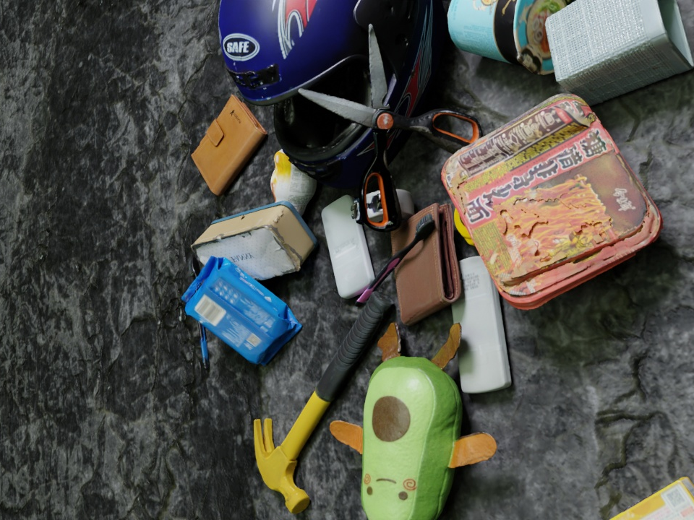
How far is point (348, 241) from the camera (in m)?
0.862
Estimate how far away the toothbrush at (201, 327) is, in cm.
104.6
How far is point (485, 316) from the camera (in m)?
0.724
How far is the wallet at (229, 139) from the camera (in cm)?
106.0
